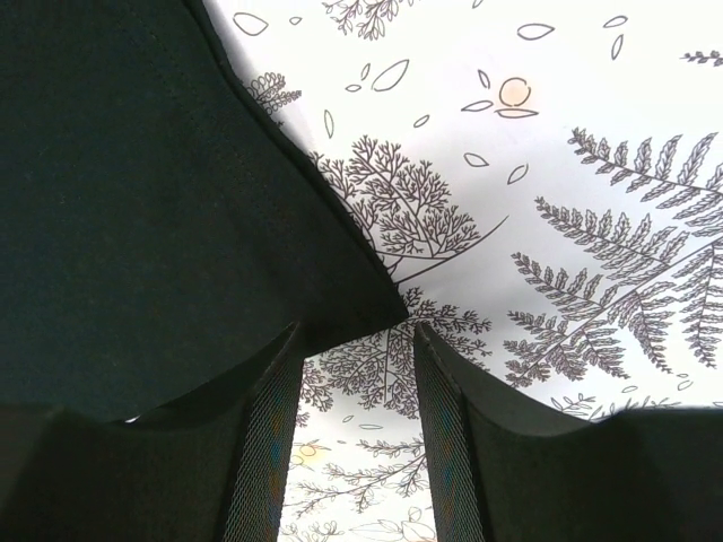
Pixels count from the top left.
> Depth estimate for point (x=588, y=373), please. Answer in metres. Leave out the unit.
0.151
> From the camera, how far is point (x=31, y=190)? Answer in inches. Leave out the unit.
5.8
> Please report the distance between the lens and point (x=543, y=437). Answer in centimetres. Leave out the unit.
4.3
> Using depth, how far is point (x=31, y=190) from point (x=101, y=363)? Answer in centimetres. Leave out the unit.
7.4
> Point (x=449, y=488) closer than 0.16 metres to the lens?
Yes.
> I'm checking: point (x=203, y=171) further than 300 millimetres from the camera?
No.
